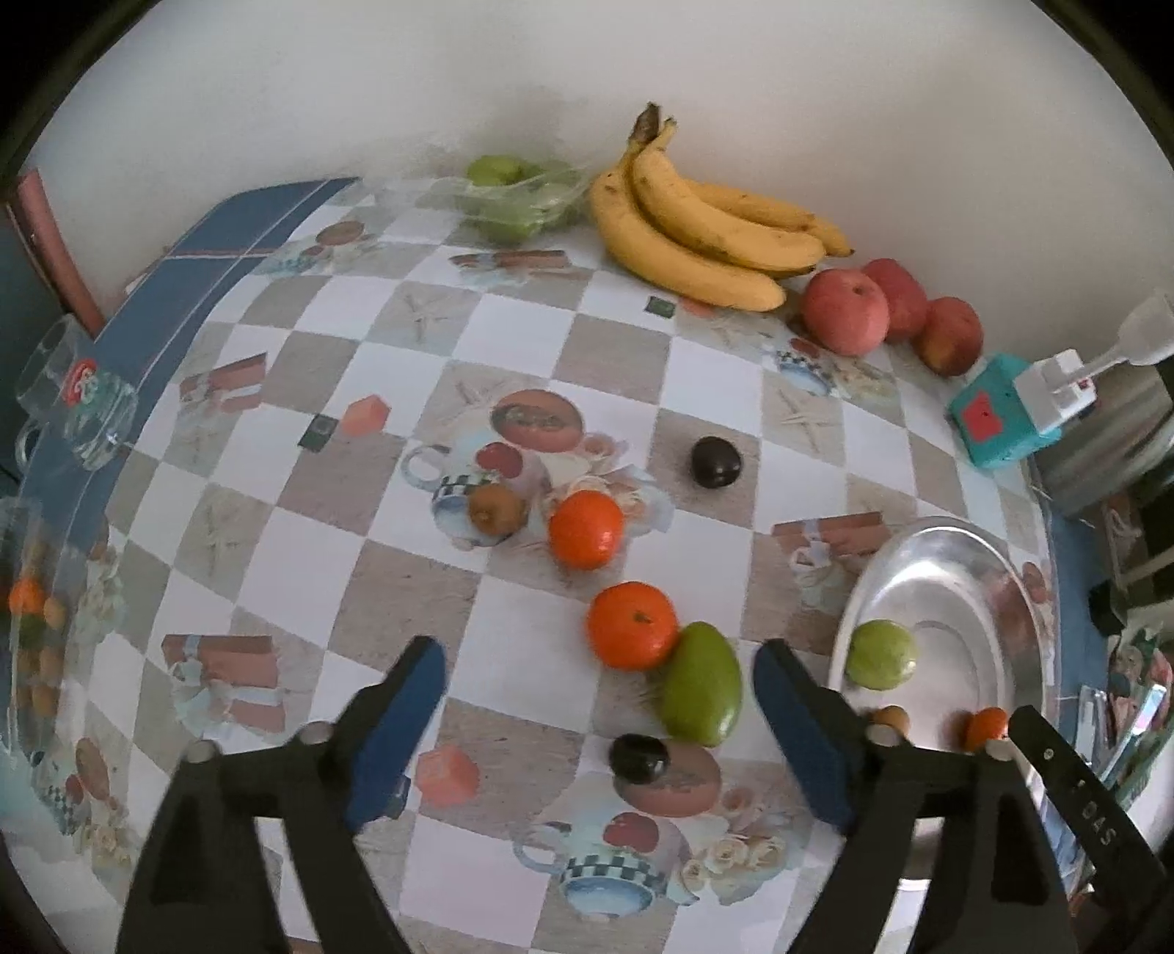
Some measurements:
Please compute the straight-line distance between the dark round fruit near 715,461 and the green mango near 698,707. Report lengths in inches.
4.9
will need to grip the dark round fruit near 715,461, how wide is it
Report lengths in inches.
1.1
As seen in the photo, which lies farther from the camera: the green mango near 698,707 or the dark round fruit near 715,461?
dark round fruit
